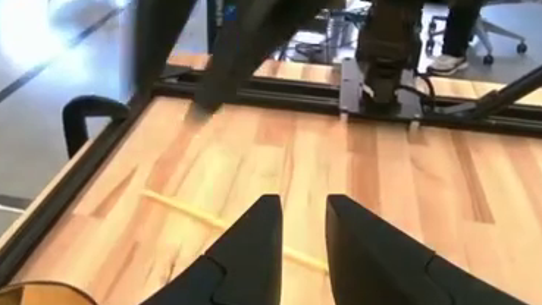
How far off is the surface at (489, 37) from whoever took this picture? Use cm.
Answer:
338 cm
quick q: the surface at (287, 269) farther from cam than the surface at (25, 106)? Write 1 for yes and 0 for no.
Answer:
0
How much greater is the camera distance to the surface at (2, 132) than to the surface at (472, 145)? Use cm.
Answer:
147 cm
